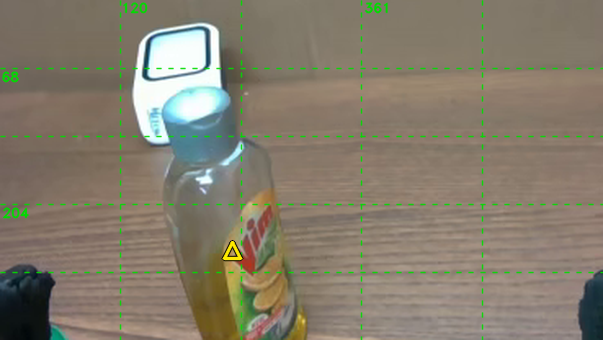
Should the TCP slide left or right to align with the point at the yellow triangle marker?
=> Left
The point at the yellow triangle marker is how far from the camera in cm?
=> Approximately 24.6 centimetres
